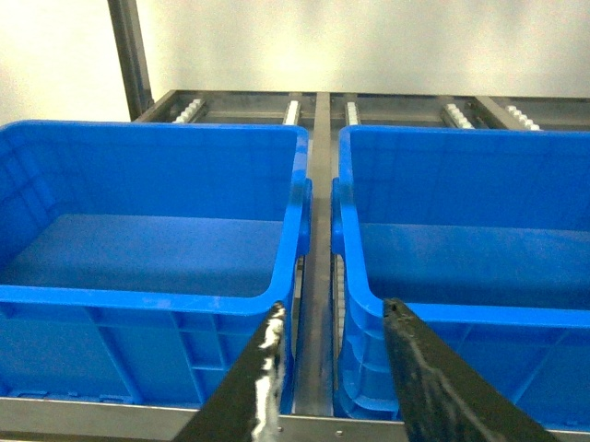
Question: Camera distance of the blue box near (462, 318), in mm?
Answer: 241 mm or so.

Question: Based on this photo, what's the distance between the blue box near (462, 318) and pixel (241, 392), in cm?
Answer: It's about 21.0 cm.

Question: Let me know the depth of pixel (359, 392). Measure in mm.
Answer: Pixel (359, 392) sits about 330 mm away.

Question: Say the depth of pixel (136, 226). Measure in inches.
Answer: Maybe 22.8 in.

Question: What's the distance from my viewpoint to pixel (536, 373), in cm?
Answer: 28.1 cm, roughly.

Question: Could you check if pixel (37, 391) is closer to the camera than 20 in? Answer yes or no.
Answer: Yes

